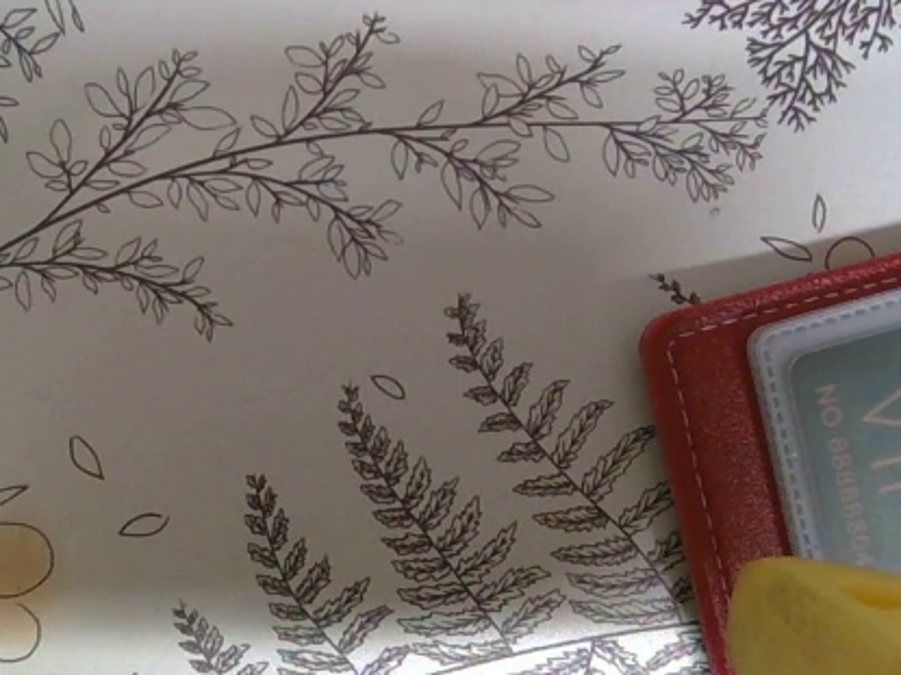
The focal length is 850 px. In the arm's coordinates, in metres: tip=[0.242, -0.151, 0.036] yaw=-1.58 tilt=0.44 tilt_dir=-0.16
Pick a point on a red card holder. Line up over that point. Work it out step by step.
Red card holder: at (702, 389)
Where the gripper would land: (361, 527)
Gap right in the image ≈ 0.046 m
Gap up in the image ≈ 0.018 m
Image right, in the arm's axes = (cos(yaw), sin(yaw)) = (cos(-1.58), sin(-1.58)) = (-0.009, -1.000)
Image up, in the arm's axes = (-sin(yaw), cos(yaw)) = (1.000, -0.009)
Move = gap right · image right + gap up · image up = 0.046 · (-0.009, -1.000) + 0.018 · (1.000, -0.009) = (0.018, -0.046) m
Goal = tip + move = (0.242, -0.151) + (0.018, -0.046) = (0.260, -0.197) m
Distance to move = √(0.018² + (-0.046)²) = 0.049 m
Already lined up (within 0.02 m)? 0.049 ≥ 0.02, so no
